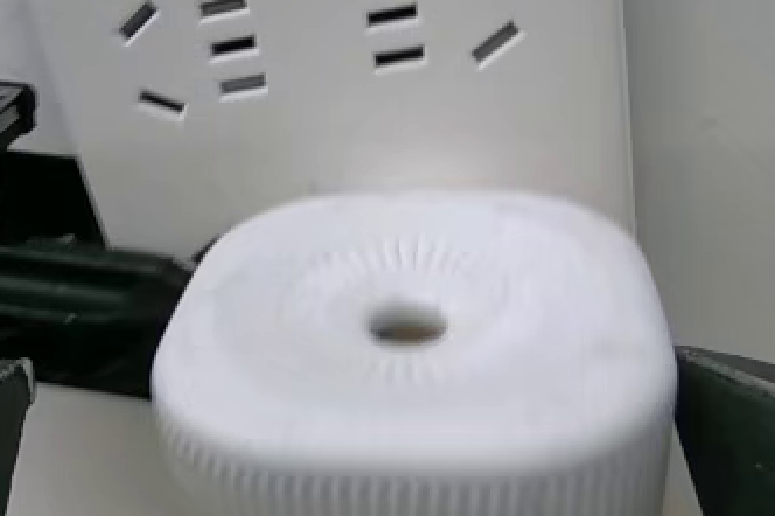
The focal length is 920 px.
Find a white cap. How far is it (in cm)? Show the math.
Pixel: (416, 384)
Edge pixels: (169, 459), (666, 459)
Span in the image = 666 - 169 = 497 px
True span ~ 4.9 cm
Distance = focal length * true span / span in the image = 920 * 4.9 / 497 = 9.1 cm
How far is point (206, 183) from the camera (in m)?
0.148
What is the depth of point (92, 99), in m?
0.147
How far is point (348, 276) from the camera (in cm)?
11.2
